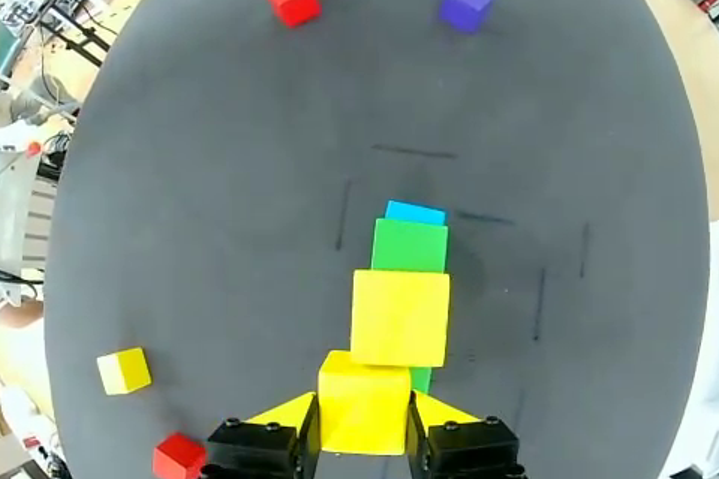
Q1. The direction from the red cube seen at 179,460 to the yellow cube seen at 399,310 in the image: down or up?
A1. up

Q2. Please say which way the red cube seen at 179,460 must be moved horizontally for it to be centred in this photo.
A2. right

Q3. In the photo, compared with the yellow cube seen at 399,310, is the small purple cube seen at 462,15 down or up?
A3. up

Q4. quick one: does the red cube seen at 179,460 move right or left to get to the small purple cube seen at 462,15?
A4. right

